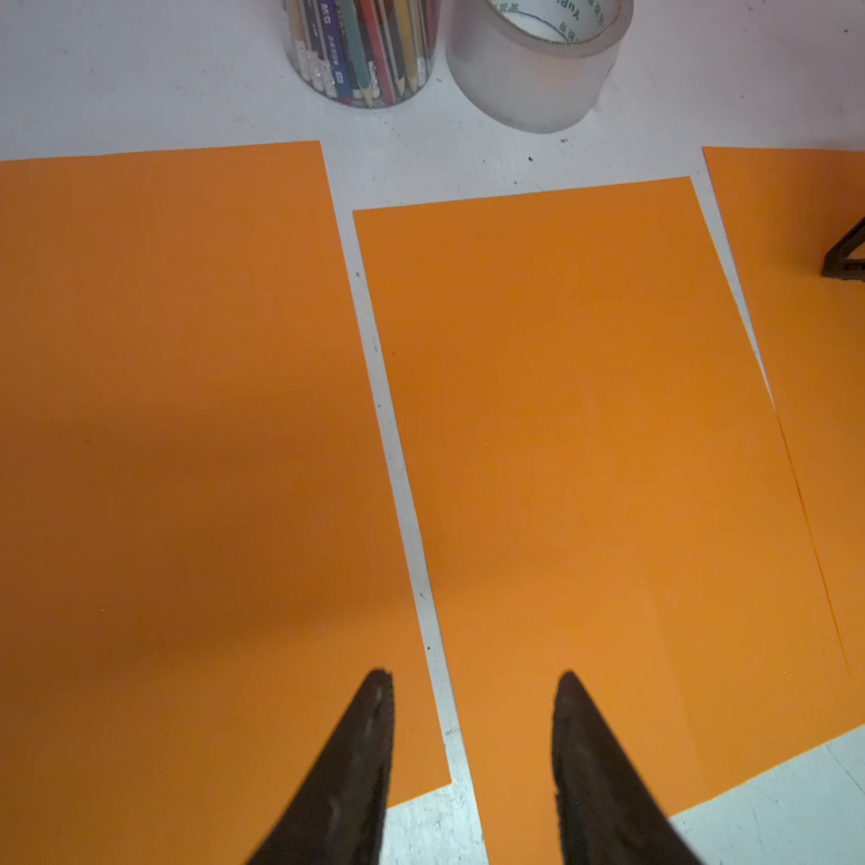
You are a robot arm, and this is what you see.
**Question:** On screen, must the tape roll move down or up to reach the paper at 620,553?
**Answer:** down

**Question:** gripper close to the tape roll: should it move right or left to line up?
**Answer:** right

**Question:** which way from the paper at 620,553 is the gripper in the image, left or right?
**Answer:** left

